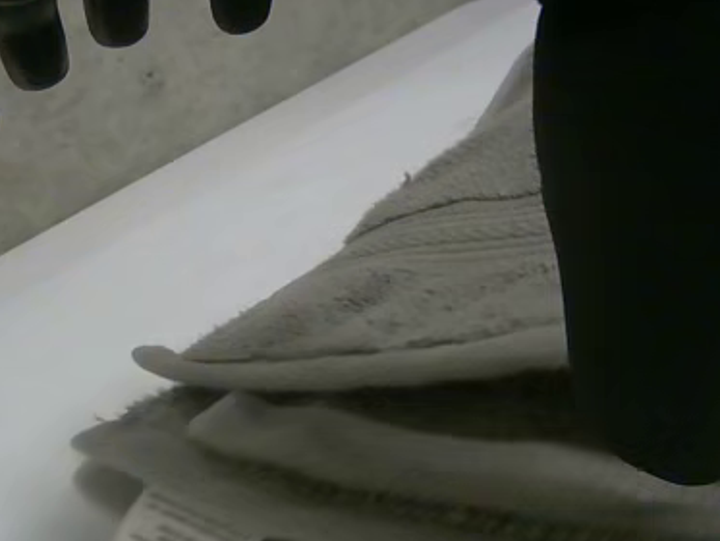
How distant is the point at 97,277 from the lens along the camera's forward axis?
507 millimetres

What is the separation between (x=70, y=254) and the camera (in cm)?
55.9

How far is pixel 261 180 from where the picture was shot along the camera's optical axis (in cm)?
58.7

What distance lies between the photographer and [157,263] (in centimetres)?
50.2

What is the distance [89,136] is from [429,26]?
0.422 meters

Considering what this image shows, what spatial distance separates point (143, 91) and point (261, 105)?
0.415ft

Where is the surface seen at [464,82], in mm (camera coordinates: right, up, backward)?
(86, 159, -668)

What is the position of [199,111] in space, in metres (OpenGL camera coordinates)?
(-0.152, 0.150, -0.712)

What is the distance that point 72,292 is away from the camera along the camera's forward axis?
0.495 m

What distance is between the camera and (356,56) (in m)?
0.834

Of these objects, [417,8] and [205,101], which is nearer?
[205,101]

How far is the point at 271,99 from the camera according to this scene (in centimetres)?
76.4

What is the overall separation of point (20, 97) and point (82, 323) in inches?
9.80

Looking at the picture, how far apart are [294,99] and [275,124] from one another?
0.213 ft

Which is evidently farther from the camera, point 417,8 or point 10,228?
point 417,8

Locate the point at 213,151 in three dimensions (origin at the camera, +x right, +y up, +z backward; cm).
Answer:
(-13.3, 10.7, -68.1)

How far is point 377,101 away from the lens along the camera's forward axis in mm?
687

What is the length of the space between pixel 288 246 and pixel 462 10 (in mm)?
533

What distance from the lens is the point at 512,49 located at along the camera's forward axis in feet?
2.353

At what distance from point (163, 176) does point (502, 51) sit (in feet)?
1.072
